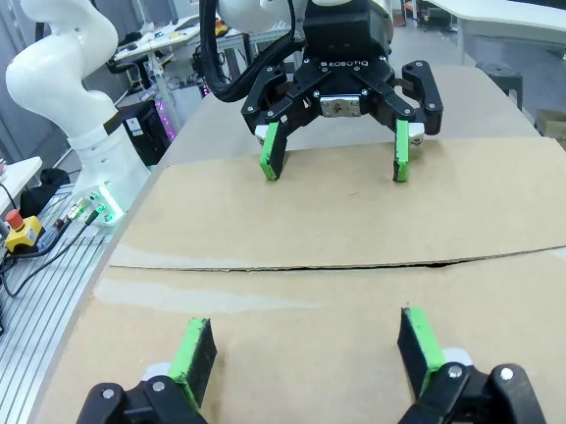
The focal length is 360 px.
Prompt: Which sits in front relative to the camera, the surface at (184, 322) or the surface at (98, 407)?
Response: surface at (98, 407)

Prompt: What's the depth to the surface at (354, 274) in centimetres?
Response: 18.7

Prompt: Which one's nearer, the surface at (413, 401) or the surface at (290, 280)?
Response: surface at (413, 401)

Prompt: Roughly how far is the surface at (184, 322) from the surface at (413, 401) in the actual scene in centimetres?
Response: 12.5

Prompt: Length of the straight line joining the surface at (88, 372) and the surface at (307, 322) in centimetres?
Response: 12.9

Prompt: What distance separates the surface at (88, 372) from the camera in centimetres?
Response: 16.7

Prompt: I'm checking: the surface at (307, 322) further than 20 cm from the camera? Reply YES or NO.
Response: NO.

